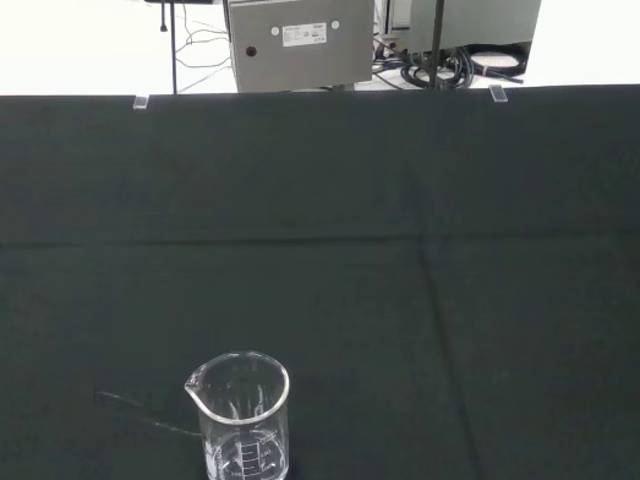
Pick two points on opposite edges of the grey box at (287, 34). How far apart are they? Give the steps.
Real size ≈ 37.3 cm
Endpoints: (230, 34), (371, 34)
Apparent size = 371 - 230 = 141 px
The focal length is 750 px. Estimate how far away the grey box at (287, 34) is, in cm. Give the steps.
Distance = focal length * real size / apparent size = 750 * 37.3 / 141 = 198.4 cm
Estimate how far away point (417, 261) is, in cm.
78.1
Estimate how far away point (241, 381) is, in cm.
55.8
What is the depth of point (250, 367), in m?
0.554
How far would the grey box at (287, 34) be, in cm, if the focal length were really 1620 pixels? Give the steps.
Distance = focal length * real size / apparent size = 1620 * 37.3 / 141 = 428.6 cm
